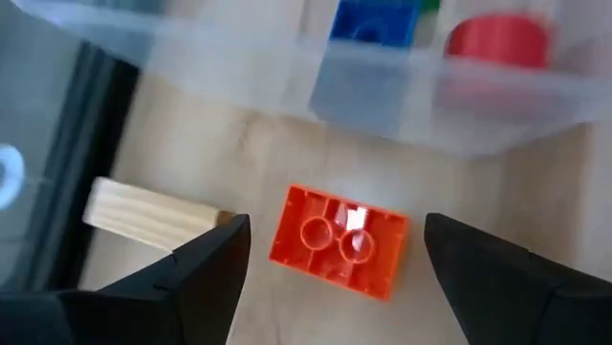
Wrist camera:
Query: Which direction should a lid resting on the orange-red studded brick @ 337,241 be shifted in the image to cover the plain wooden bar instead, right or left?
Result: Left.
Query: Is the plain wooden bar most distant from the right or left edge of the photo?
Result: Right.
